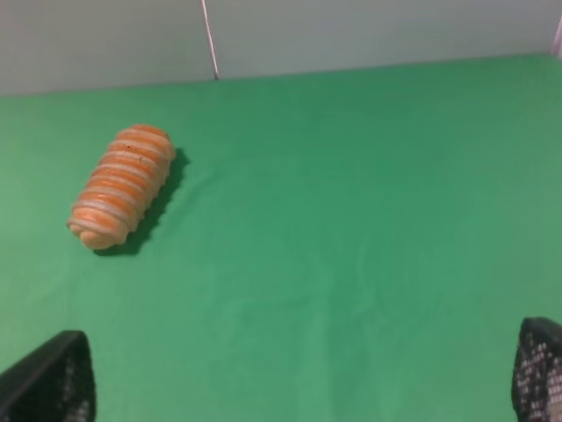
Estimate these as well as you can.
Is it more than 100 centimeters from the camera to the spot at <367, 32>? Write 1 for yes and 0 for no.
0
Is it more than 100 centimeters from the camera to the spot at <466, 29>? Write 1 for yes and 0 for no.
0
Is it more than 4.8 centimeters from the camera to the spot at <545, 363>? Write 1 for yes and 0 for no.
1
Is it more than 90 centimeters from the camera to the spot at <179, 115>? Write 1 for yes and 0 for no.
0
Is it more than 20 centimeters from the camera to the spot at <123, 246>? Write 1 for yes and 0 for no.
1
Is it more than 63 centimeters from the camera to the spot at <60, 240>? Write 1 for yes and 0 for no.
0
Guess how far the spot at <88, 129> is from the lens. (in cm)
60.9
